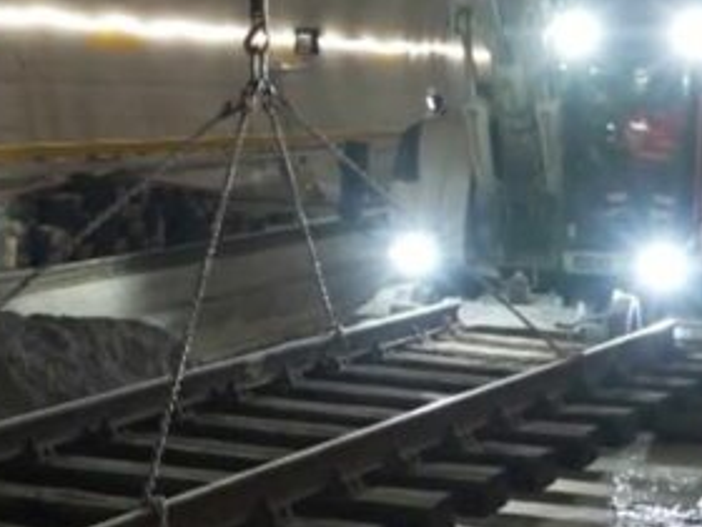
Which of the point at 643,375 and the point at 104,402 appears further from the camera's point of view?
the point at 643,375

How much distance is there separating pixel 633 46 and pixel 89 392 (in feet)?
14.6

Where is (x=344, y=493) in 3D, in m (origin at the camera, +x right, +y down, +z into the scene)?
(-0.03, 0.91, 6.72)

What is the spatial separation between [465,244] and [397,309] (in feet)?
2.37

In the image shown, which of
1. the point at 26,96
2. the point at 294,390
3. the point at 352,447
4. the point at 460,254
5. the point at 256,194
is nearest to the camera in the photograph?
the point at 352,447

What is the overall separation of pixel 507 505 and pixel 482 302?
3.97 metres

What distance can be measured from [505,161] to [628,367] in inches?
63.9

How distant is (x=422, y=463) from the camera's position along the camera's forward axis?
736cm

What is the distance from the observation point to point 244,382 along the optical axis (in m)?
8.08

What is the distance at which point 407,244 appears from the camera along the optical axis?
1080cm

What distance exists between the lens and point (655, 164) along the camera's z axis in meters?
11.0

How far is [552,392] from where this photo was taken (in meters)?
8.69

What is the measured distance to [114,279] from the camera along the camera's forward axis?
37.7ft

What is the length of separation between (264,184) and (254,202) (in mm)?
1281

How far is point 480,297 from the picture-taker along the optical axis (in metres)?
11.1

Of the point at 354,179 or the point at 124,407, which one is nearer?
the point at 124,407

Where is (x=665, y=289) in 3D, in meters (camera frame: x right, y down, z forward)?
(1.98, 0.16, 10.73)

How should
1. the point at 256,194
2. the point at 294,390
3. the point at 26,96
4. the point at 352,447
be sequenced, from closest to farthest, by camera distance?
the point at 352,447
the point at 294,390
the point at 26,96
the point at 256,194

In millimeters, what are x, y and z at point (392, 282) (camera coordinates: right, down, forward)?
(302, 136, 12461)

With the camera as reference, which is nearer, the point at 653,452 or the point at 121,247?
the point at 653,452

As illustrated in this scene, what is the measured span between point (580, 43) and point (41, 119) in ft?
14.8

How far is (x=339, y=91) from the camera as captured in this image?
63.2 feet

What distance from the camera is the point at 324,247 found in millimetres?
14918
